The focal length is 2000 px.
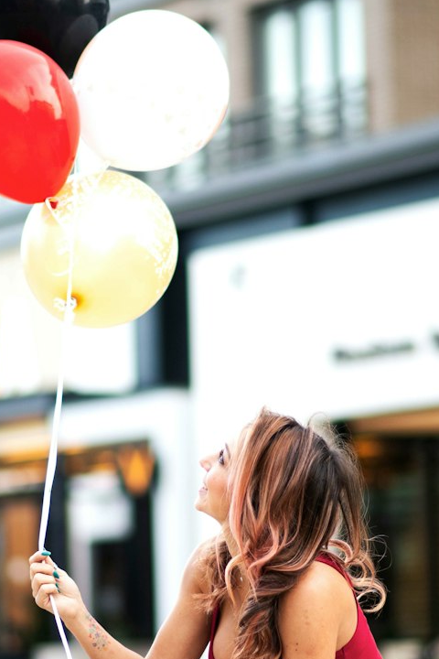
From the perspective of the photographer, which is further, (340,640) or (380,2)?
(380,2)

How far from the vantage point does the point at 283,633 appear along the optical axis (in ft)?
15.0

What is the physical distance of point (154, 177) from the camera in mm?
26392

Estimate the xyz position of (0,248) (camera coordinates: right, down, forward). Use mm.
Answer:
(-2873, -1061, 26336)

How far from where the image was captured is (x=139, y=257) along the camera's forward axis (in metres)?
5.80

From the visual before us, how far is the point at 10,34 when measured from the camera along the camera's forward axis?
5.96 m

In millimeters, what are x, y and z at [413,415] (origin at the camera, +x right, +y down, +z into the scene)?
(2030, 895, 21008)

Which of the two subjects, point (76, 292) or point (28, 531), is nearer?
point (76, 292)

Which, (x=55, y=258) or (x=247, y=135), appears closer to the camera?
(x=55, y=258)

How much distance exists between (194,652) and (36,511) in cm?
2206

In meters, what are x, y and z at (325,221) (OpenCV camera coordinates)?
(1.14, -1.16, 21.84)

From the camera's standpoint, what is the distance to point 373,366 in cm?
2054

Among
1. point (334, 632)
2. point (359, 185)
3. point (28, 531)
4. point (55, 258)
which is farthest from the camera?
point (28, 531)

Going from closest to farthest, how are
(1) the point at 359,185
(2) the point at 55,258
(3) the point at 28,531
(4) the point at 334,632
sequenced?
1. (4) the point at 334,632
2. (2) the point at 55,258
3. (1) the point at 359,185
4. (3) the point at 28,531

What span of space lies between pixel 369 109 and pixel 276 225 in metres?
1.80

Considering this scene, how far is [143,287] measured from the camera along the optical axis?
587 centimetres

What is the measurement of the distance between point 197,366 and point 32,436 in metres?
3.13

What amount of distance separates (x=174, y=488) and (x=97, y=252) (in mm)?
17662

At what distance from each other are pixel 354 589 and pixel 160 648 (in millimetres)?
535

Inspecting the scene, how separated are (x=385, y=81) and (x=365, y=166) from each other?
221cm

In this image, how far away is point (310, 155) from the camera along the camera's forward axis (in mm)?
21713

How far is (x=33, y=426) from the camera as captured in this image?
24788mm

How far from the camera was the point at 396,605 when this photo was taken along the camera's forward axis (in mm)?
24740
